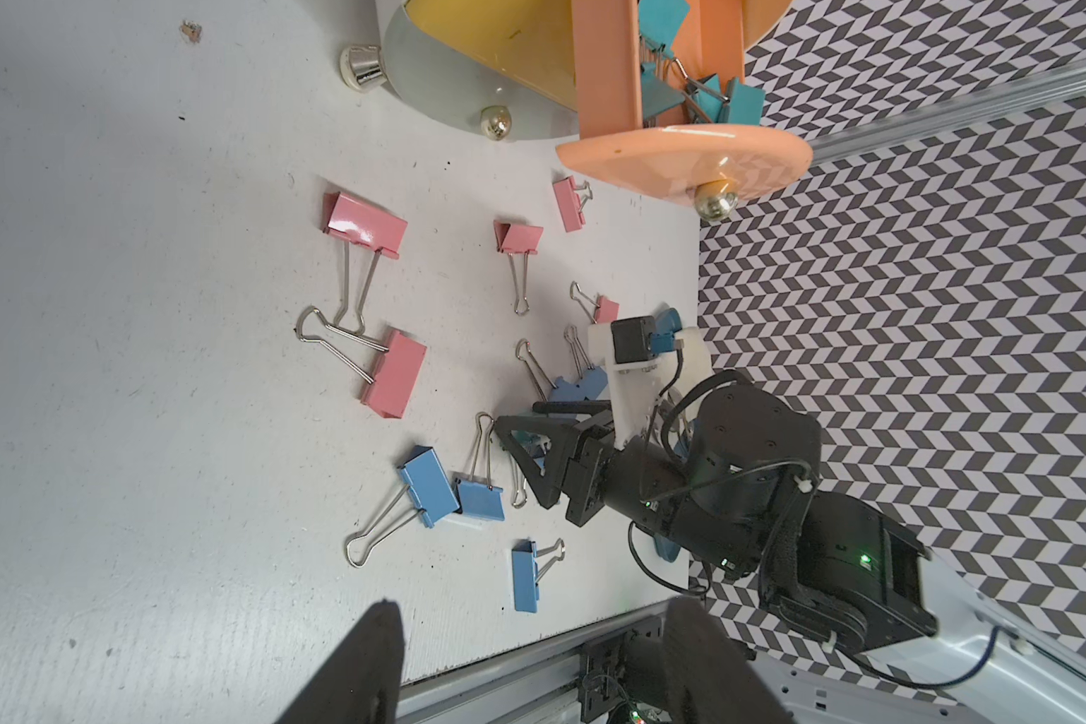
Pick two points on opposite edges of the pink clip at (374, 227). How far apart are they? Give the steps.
Physical span ~ 5.3 cm
Edges: (326, 209), (401, 238)
Span in the image = sqrt((401 - 326)**2 + (238 - 209)**2) = 80 px
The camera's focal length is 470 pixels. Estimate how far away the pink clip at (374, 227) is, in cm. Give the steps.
Distance from the camera = focal length * physical span / span in the image = 470 * 5.3 / 80 = 31.1 cm
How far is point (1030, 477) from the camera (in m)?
0.618
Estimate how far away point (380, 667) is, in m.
0.080
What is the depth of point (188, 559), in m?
0.236
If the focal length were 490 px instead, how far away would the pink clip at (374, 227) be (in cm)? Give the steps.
Distance from the camera = focal length * physical span / span in the image = 490 * 5.3 / 80 = 32.5 cm
